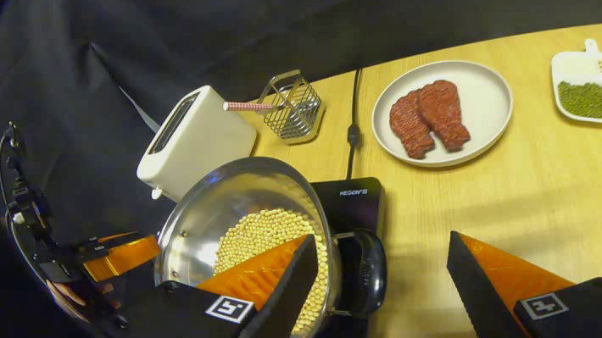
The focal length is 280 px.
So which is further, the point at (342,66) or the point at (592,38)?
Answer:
It would be the point at (342,66).
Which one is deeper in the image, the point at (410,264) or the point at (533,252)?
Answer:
The point at (410,264) is the farther one.
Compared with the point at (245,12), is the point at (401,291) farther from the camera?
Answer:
no
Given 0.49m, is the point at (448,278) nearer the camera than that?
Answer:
yes
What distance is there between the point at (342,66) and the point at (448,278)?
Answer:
Straight line: 0.499m.
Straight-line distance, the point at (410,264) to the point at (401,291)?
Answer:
About 0.037m apart.
